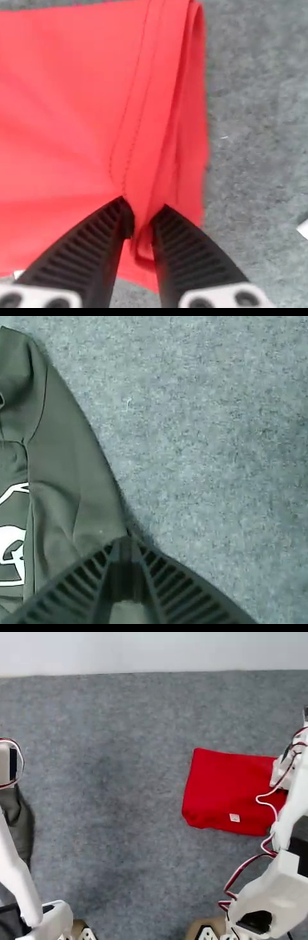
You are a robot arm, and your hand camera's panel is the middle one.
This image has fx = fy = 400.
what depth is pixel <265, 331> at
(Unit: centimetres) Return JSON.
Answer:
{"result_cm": 34.5}
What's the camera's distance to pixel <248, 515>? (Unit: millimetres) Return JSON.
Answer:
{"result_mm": 311}
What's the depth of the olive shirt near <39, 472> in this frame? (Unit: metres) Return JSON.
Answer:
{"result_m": 0.338}
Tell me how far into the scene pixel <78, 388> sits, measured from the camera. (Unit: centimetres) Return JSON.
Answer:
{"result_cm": 36.1}
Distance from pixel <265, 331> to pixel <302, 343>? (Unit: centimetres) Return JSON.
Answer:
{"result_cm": 3.2}
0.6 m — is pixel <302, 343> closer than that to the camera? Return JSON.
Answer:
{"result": true}
